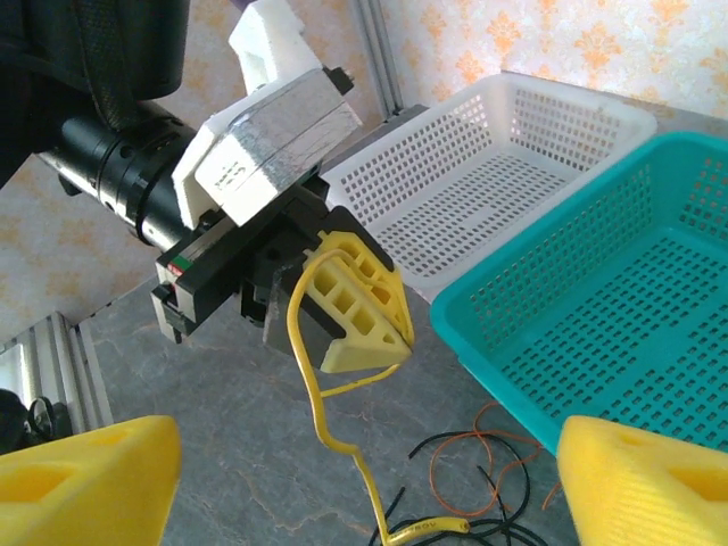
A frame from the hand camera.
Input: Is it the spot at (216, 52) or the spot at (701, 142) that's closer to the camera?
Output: the spot at (701, 142)
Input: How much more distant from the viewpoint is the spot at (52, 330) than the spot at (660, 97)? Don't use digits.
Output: twenty-one centimetres
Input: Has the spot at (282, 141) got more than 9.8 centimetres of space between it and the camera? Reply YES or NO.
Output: YES
